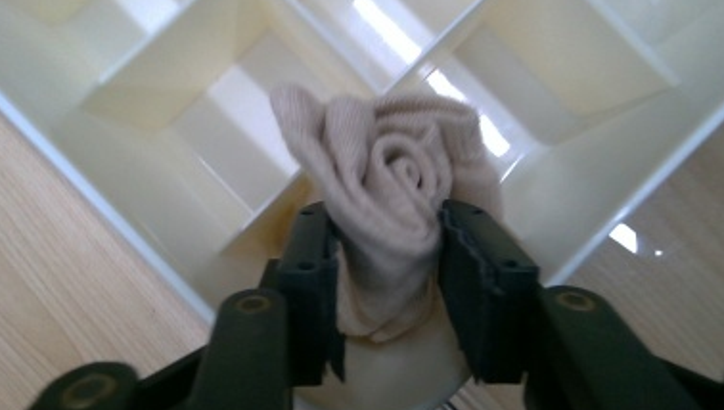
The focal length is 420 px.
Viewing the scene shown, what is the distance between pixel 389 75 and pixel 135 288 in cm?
13.2

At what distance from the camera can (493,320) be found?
7.0 centimetres

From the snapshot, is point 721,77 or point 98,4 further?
point 98,4

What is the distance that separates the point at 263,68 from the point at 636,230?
0.164 m

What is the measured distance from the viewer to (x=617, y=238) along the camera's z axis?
0.560 ft

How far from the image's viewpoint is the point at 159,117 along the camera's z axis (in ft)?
0.499

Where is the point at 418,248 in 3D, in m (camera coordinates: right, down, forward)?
(0.011, 0.009, 0.085)

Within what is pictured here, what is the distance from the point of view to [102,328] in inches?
6.41

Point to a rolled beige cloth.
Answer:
[397,177]

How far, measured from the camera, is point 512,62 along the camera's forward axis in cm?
16.6

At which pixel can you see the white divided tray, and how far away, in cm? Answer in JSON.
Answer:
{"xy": [596, 177], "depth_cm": 11.5}

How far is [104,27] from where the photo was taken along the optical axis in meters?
0.160

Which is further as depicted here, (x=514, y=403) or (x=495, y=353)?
(x=514, y=403)

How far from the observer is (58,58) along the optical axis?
13.8 centimetres

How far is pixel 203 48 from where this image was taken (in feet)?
0.457

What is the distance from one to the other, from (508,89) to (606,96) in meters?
0.035

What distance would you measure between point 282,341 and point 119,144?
9.4 centimetres

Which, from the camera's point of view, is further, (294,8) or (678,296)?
(678,296)

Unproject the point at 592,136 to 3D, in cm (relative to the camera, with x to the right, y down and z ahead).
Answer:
(7.9, -2.3, 14.4)
